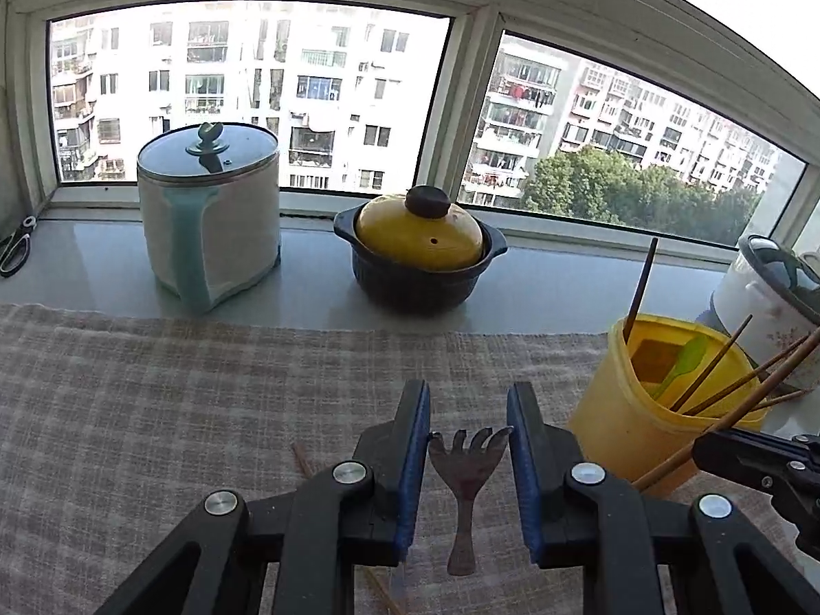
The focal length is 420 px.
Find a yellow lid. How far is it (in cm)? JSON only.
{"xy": [423, 231], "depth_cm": 44.1}
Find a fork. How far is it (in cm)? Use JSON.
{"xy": [464, 470], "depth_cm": 11.5}
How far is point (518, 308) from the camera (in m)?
0.540
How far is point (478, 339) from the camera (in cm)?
47.1
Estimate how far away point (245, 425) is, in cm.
31.1
